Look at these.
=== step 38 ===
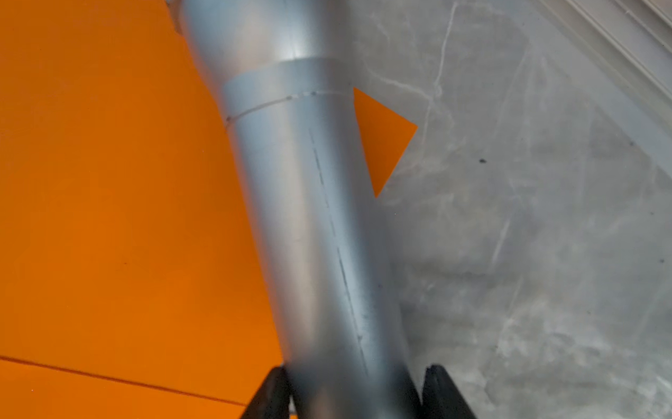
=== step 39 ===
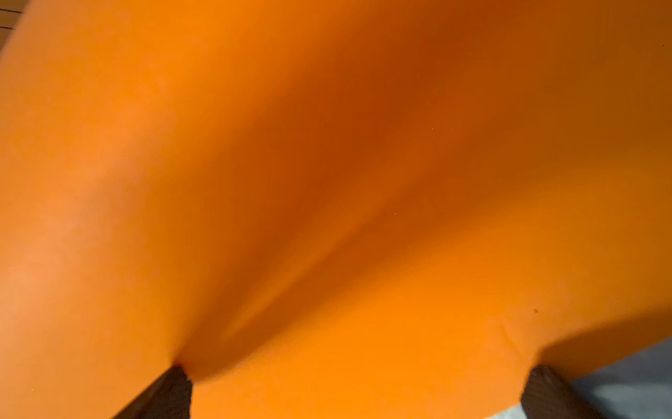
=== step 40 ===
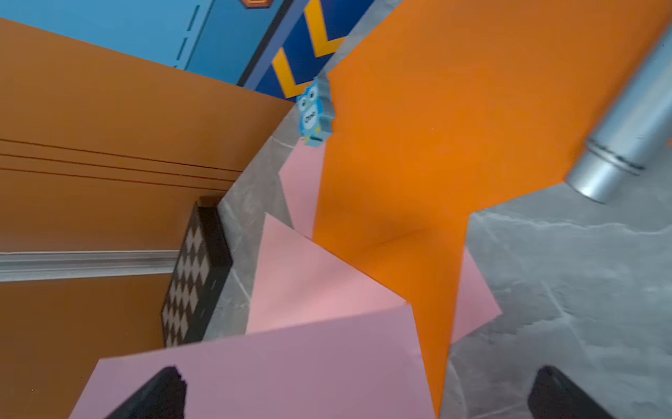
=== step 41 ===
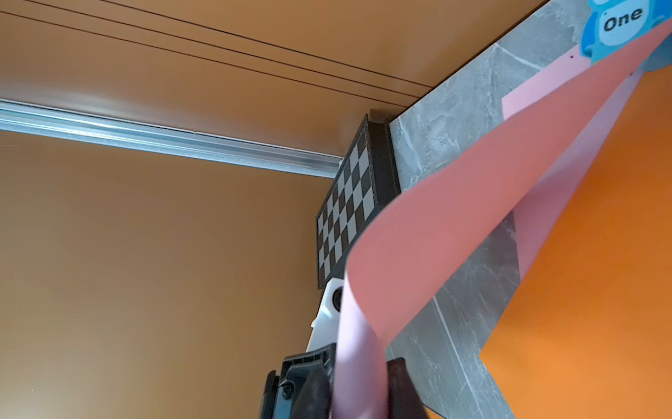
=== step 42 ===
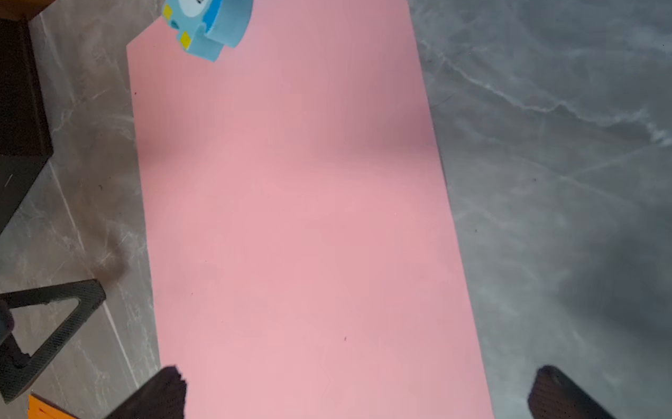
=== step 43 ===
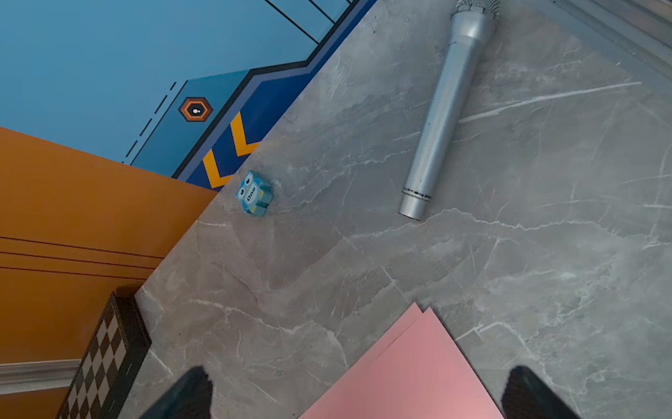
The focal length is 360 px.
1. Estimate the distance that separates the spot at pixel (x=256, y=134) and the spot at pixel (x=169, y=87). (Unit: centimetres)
~15.5 cm
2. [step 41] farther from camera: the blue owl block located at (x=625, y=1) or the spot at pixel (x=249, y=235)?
the spot at pixel (x=249, y=235)
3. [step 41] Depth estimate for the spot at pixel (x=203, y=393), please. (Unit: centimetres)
~75.5 cm
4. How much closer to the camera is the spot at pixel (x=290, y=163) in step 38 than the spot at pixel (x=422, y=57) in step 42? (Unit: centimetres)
4.8 cm
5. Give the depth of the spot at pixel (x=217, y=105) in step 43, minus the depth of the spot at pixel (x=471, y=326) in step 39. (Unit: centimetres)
45.1 cm
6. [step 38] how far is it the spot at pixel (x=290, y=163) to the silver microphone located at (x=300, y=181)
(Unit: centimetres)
~0.5 cm
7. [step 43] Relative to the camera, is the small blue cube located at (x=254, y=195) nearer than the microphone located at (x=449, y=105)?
nope
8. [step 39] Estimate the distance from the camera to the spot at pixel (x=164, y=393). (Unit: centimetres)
~8.9 cm
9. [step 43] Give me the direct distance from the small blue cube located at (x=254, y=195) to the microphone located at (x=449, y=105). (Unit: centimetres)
~32.6 cm
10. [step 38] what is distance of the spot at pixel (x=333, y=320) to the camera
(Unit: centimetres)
~8.8 cm
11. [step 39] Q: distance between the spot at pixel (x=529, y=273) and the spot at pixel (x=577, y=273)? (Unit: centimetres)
~1.1 cm
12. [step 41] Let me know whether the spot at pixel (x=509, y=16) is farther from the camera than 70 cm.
nope
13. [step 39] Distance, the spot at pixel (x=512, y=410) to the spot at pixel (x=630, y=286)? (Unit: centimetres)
~5.0 cm
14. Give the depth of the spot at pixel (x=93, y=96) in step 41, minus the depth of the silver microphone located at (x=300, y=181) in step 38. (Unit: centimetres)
53.5 cm
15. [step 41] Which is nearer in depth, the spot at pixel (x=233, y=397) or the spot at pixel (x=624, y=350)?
the spot at pixel (x=624, y=350)
